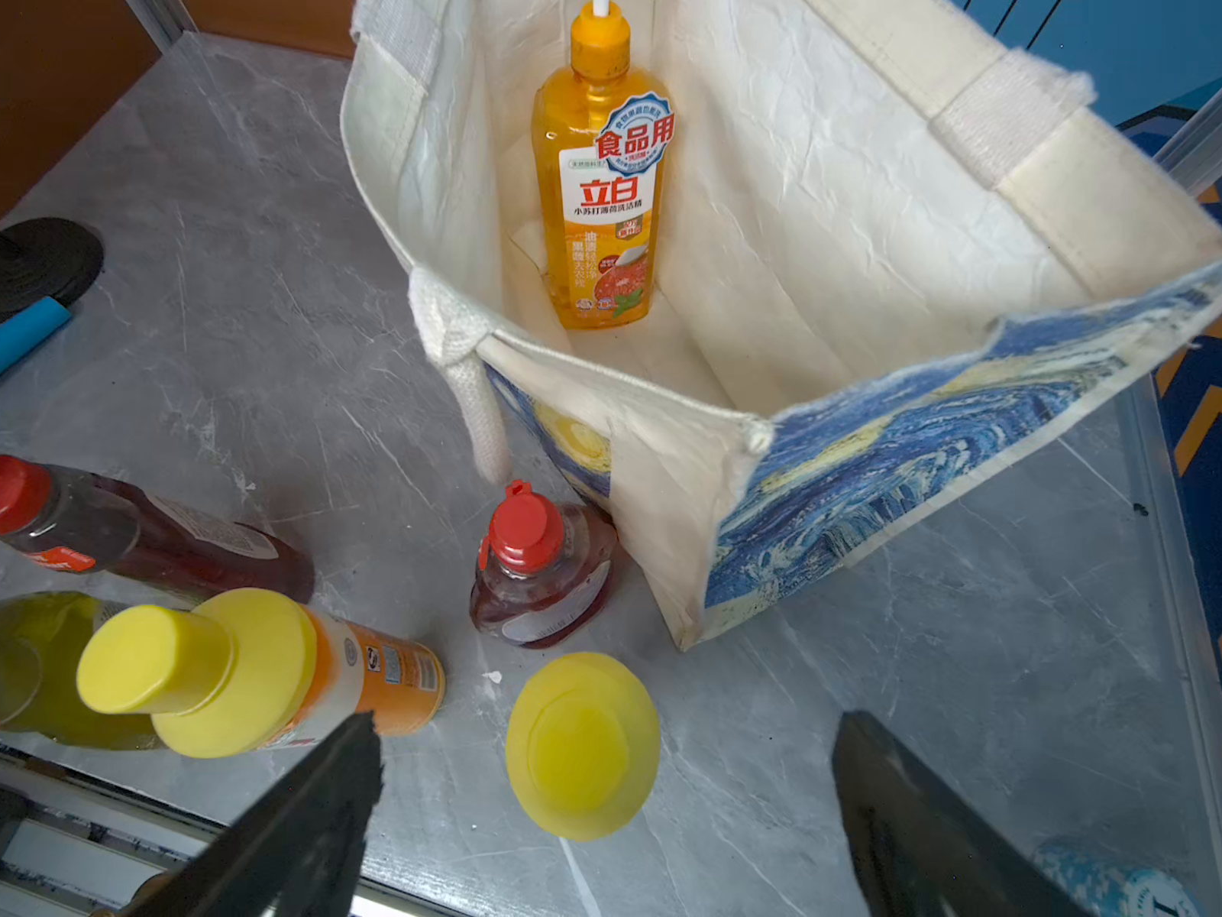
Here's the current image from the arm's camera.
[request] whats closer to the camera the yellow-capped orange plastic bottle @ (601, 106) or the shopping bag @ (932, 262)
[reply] The shopping bag
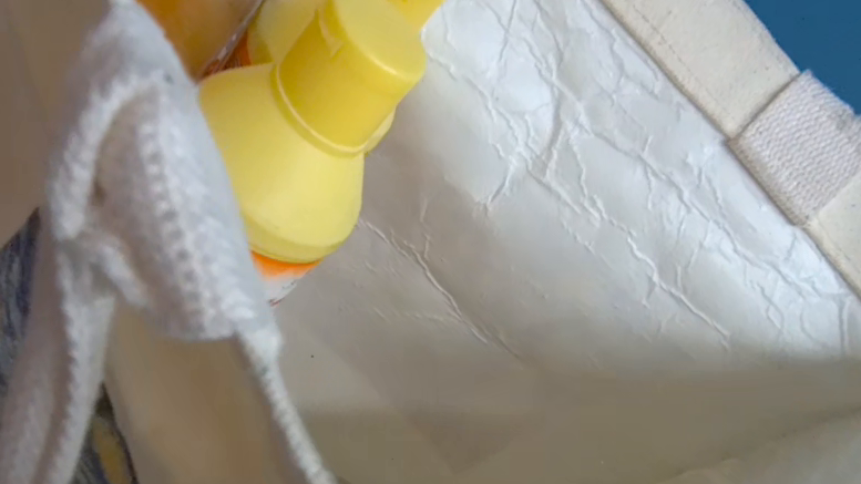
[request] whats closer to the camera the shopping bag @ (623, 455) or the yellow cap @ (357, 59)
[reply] The yellow cap
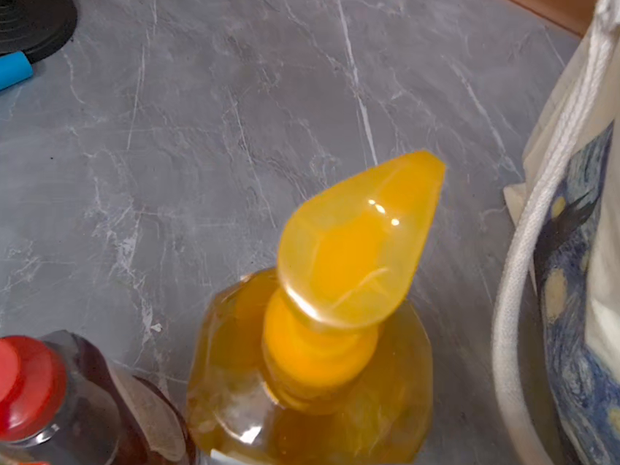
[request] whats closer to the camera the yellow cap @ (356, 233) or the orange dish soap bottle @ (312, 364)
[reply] The yellow cap
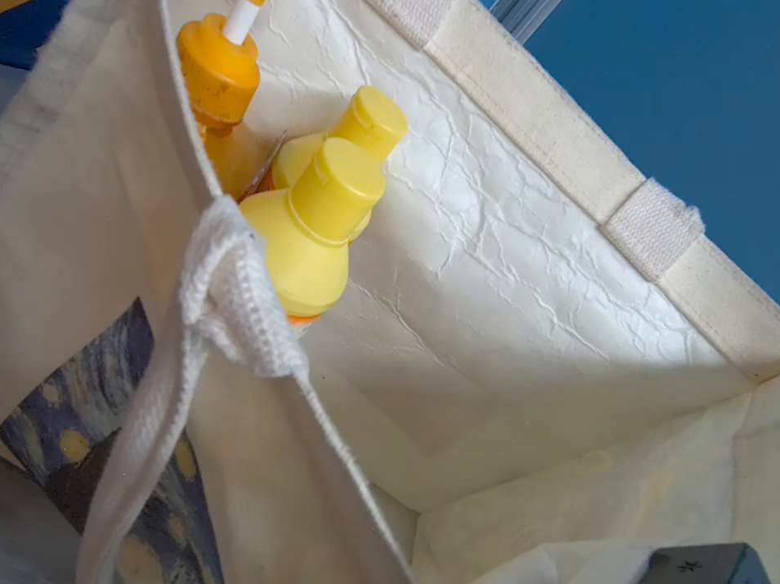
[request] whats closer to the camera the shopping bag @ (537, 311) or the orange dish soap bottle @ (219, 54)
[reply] The orange dish soap bottle
